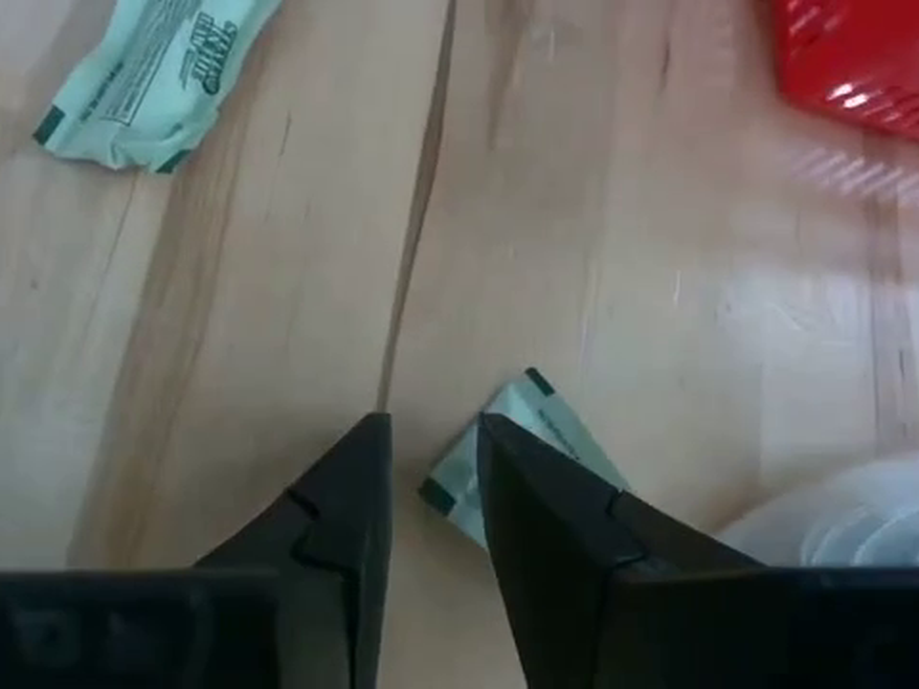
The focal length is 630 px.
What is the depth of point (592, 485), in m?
0.079
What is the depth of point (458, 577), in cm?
11.1
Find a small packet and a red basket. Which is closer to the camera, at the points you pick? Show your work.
Small packet: pixel (131, 115), depth: about 10.5 cm
Red basket: pixel (887, 64), depth: about 13.5 cm
Compare the depths: 10.5 < 13.5
Closer to the camera: small packet
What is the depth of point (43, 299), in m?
0.099
